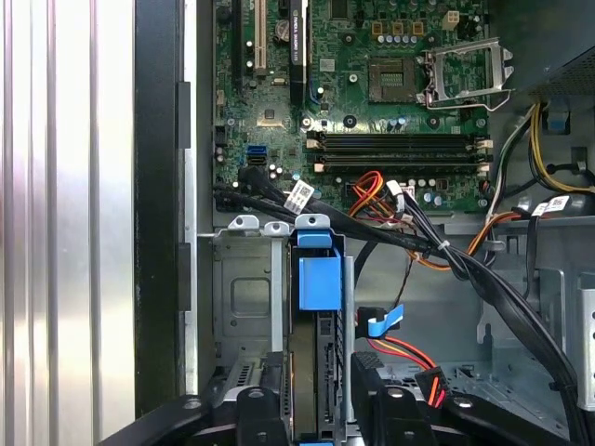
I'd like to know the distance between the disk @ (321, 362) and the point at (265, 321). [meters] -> Approximately 0.154 meters.
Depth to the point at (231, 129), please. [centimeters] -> Approximately 32.5 centimeters.
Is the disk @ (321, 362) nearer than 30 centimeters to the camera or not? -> Yes.
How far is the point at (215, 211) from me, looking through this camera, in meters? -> Approximately 0.331 meters.
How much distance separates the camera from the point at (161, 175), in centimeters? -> Approximately 16.7 centimeters.
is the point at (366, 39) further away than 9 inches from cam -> Yes.
